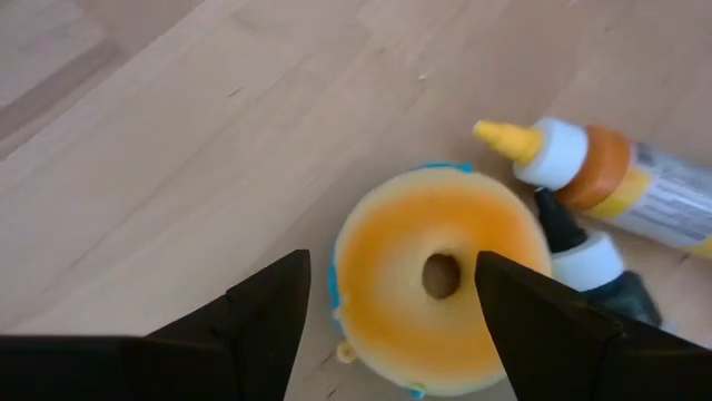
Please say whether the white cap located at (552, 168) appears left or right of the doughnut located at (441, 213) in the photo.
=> Right
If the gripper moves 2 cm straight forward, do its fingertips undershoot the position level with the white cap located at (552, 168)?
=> Yes
